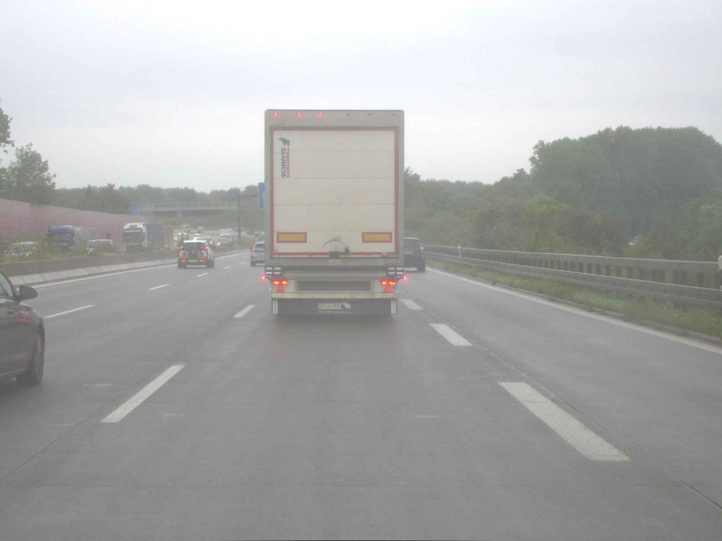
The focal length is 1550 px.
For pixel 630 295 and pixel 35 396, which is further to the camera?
pixel 630 295

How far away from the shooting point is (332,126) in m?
27.7

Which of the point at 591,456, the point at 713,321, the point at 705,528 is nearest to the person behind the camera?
the point at 705,528

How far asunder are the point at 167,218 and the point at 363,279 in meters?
3.67

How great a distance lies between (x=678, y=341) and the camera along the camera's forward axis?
23694 millimetres

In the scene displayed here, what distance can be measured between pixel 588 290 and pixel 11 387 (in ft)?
83.5

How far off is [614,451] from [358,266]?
54.3ft

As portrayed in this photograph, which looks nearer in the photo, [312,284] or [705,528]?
[705,528]

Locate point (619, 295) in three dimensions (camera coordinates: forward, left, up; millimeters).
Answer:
(35759, -5975, -573)

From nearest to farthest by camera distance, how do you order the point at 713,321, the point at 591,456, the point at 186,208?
the point at 591,456 < the point at 713,321 < the point at 186,208

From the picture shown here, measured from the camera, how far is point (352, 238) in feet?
91.2

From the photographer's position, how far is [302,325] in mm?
27772

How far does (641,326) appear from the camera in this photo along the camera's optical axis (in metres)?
27.9

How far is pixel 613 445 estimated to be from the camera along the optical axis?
1167 cm

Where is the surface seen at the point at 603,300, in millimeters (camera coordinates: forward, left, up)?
(35132, -5488, -683)

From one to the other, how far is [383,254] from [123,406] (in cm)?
1370

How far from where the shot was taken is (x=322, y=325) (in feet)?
91.0

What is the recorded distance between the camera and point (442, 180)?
1091 inches

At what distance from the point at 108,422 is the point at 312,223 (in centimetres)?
1477

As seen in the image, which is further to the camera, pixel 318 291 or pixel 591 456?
pixel 318 291

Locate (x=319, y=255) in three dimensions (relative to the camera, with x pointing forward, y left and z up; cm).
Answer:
(2780, 74, 26)

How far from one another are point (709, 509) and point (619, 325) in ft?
62.8

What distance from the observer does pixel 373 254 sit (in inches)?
1094
